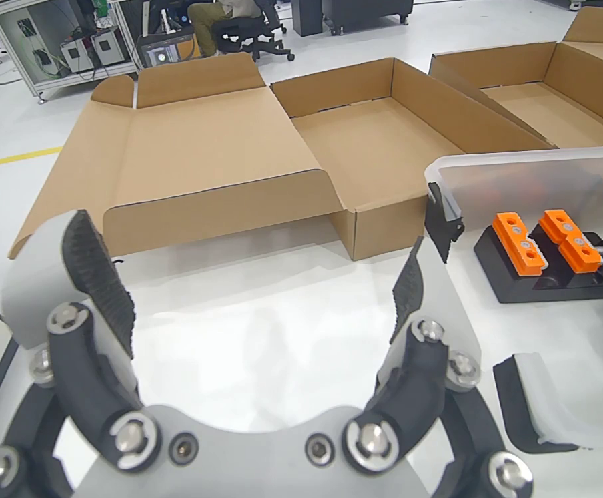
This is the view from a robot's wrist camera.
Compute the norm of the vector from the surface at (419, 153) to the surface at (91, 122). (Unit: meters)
About 0.43 m.
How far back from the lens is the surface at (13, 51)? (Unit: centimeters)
About 227 cm.
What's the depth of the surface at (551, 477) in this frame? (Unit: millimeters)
About 211 mm.
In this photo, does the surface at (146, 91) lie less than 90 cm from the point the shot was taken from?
Yes.
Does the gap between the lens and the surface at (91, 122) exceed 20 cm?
Yes.
